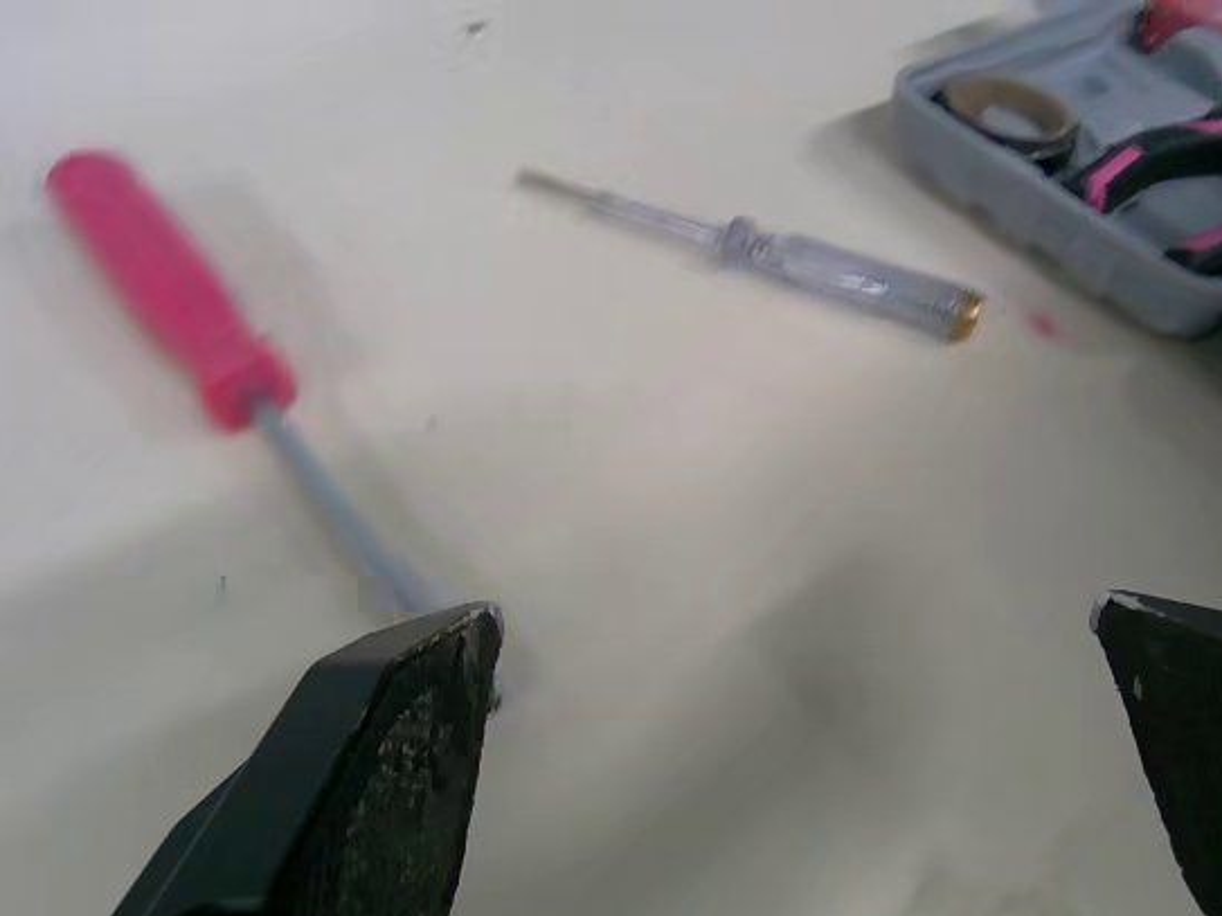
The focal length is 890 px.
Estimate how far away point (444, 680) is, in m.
0.084
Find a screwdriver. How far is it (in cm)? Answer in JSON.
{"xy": [926, 302], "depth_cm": 21.7}
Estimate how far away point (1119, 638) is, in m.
0.099
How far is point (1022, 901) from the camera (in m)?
0.142
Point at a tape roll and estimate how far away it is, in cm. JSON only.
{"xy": [980, 95], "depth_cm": 25.6}
